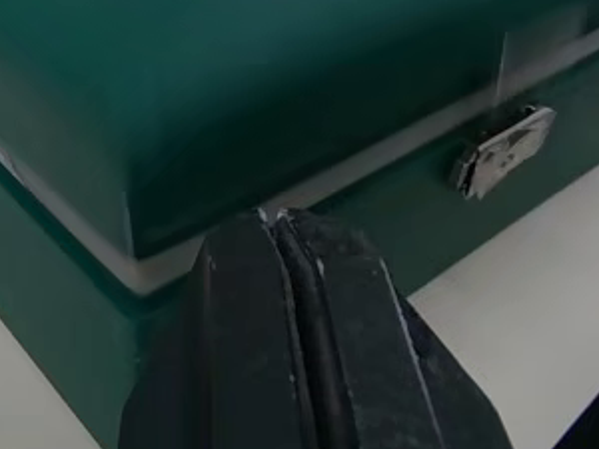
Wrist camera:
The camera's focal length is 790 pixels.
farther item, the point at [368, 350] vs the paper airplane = Not in this picture.
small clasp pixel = [502, 152]
